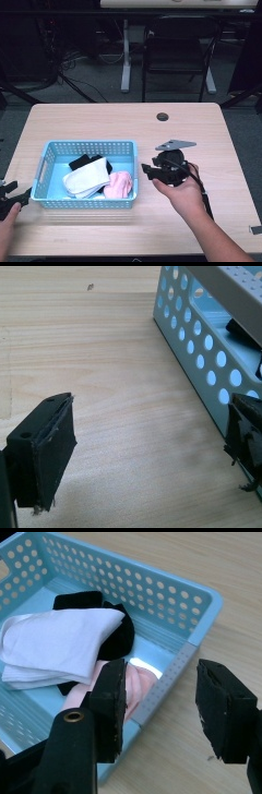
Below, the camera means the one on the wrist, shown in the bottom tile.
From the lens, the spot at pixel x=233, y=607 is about 31.3 cm away.
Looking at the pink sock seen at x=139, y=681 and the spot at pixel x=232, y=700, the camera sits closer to the spot at pixel x=232, y=700.
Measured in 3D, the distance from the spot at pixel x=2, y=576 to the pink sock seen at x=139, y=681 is 33.9 cm.
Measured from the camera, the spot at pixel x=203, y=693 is 9.1 cm away.
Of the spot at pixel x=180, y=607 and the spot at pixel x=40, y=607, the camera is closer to the spot at pixel x=180, y=607.
